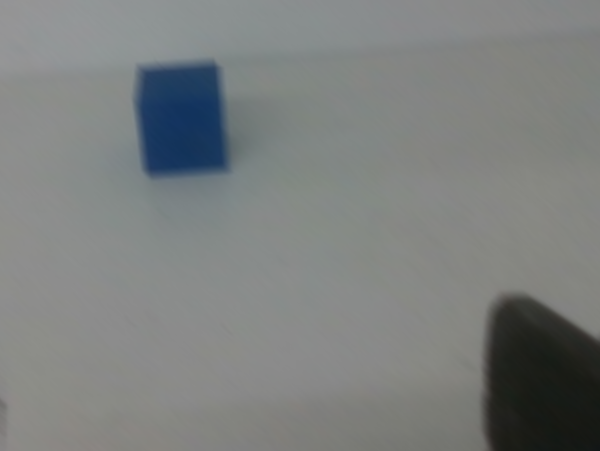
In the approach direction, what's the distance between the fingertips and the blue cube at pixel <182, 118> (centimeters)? around 34.9cm
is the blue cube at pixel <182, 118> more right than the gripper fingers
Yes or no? no
